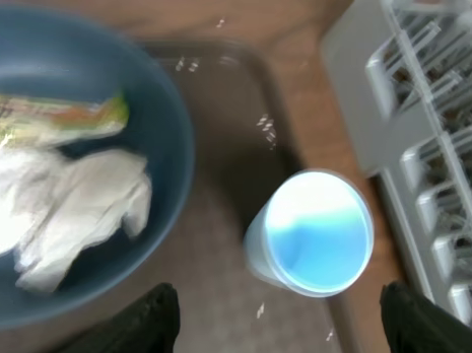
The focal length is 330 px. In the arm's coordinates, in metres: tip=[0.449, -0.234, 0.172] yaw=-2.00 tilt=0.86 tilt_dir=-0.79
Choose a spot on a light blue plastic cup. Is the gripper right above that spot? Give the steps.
Light blue plastic cup: pixel (310, 234)
Going straight down, the gripper lands at: (187, 297)
Offset right in the picture ≈ 0.079 m
Offset up in the picture ≈ 0.045 m
Picture right, in the arm's axes = (cos(yaw), sin(yaw)) = (cos(-2.00), sin(-2.00)) = (-0.416, -0.909)
Picture up, in the arm's axes = (-sin(yaw), cos(yaw)) = (0.909, -0.416)
Move = offset right · picture right + offset up · picture up = 0.079 · (-0.416, -0.909) + 0.045 · (0.909, -0.416) = (0.008, -0.091) m
Target = tip + move = (0.449, -0.234) + (0.008, -0.091) = (0.457, -0.325) m
Distance to move = √(0.008² + (-0.091)²) = 0.091 m
Lined up (within 0.02 m)? 0.091 ≥ 0.02, so no
